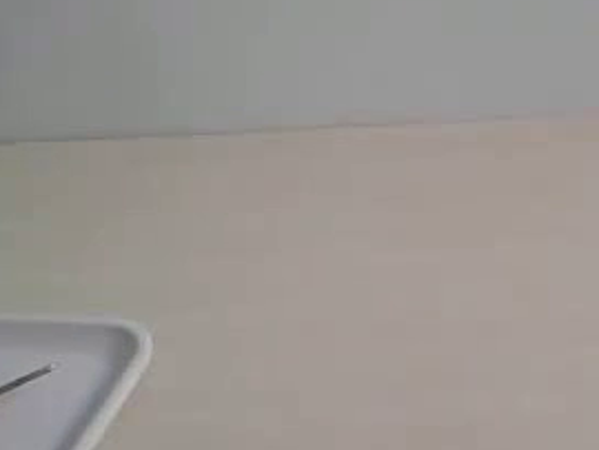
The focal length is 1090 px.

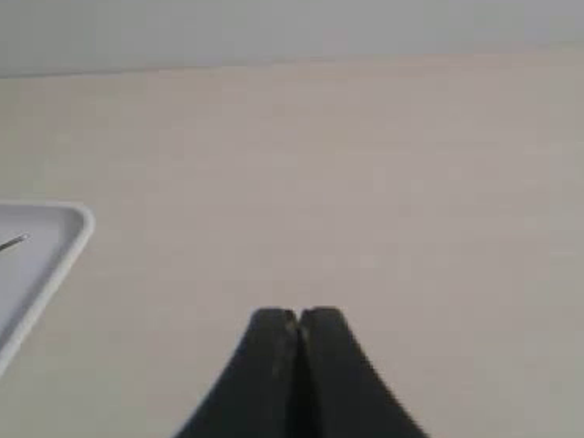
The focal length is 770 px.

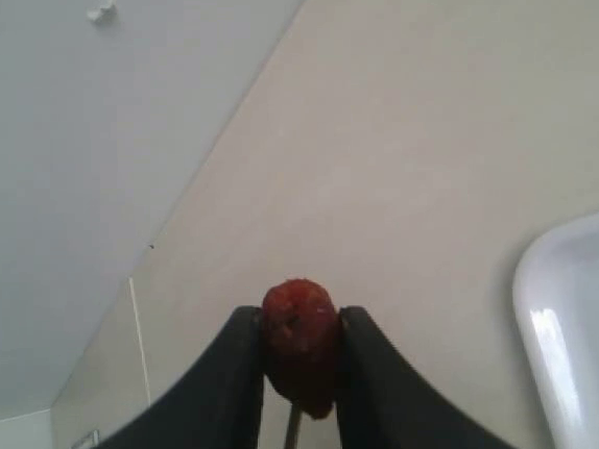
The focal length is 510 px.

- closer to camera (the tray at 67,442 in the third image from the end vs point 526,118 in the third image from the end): the tray at 67,442 in the third image from the end
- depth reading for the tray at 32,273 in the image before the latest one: 457 mm
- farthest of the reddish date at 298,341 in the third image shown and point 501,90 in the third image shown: point 501,90 in the third image shown
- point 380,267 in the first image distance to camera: 537 mm
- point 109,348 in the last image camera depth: 888 mm
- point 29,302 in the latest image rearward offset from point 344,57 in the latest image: 427 mm
